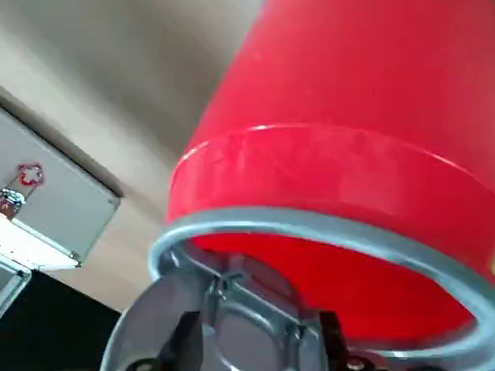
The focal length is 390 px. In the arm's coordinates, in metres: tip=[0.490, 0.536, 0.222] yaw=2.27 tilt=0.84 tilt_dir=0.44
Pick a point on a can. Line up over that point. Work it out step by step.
Can: at (362, 148)
Going straight down, the gripper lands at: (353, 33)
Offset right in the picture ~ 0.024 m
Offset up in the picture ~ 0.064 m (measured in the arm's xy plane; from this camera angle, the point appears below the landing spot)
Picture right, in the arm's axes = (cos(yaw), sin(yaw)) = (cos(2.27), sin(2.27)) = (-0.644, 0.765)
Picture up, in the arm's axes = (-sin(yaw), cos(yaw)) = (-0.765, -0.644)
Move = offset right * picture right + offset up * picture up = 0.024 * (-0.644, 0.765) + 0.064 * (-0.765, -0.644) = (-0.064, -0.023) m
Goal = tip + move = (0.490, 0.536) + (-0.064, -0.023) = (0.426, 0.513) m
Length of the move = sqrt((-0.064)**2 + (-0.023)**2) = 0.068 m
Lined up to begin with (within 0.02 m)? 0.068 >= 0.02, so no
